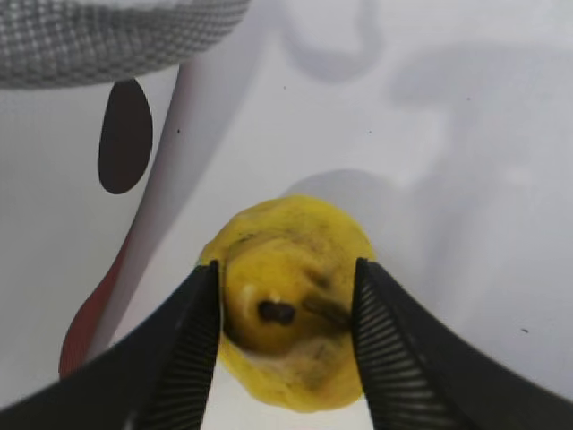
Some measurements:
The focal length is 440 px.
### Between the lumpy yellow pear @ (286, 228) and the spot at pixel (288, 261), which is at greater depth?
The lumpy yellow pear @ (286, 228).

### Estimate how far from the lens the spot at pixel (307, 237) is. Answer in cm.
12.9 centimeters.

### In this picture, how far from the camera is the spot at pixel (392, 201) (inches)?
7.9 inches.

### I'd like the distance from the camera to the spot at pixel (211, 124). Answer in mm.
244 millimeters.

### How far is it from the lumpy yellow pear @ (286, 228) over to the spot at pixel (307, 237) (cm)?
0.8 centimeters.

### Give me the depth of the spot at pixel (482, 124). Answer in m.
0.209 meters.

